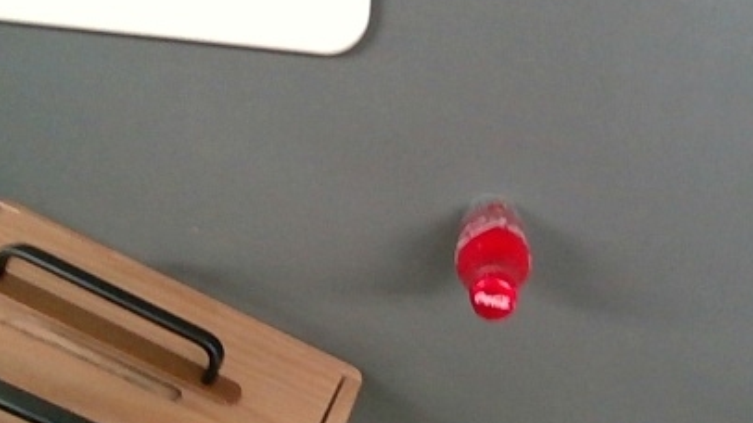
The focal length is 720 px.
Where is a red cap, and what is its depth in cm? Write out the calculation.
Location: (490, 294)
Edge pixels: (493, 273), (493, 320)
Size in the image = 320 - 273 = 47 px
True size: about 2.7 cm
Distance from the camera = focal length * true size / size in the image = 720 * 2.7 / 47 = 41.4 cm
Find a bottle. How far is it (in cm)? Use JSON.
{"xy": [490, 243], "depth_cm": 47.4}
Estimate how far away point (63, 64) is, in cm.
56.5
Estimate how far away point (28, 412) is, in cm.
33.9
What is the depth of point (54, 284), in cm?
50.2
